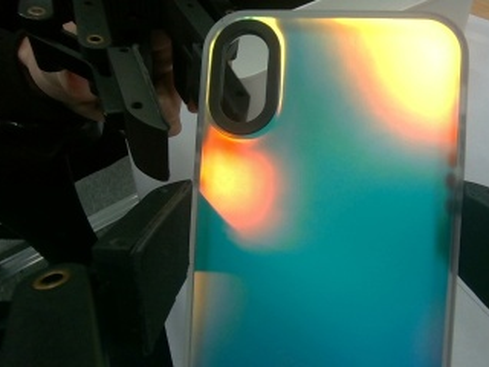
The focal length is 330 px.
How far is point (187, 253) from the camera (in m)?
0.09
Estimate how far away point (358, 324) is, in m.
0.08
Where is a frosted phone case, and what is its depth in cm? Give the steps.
Pixel: (327, 185)
Endpoints: (196, 186), (458, 195)
Size in pixels = sqrt((458 - 196)^2 + (195 - 186)^2) = 262 px
Real size: about 6.3 cm
Distance from the camera = focal length * real size / size in pixels = 330 * 6.3 / 262 = 7.9 cm
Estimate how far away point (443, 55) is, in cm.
7.9
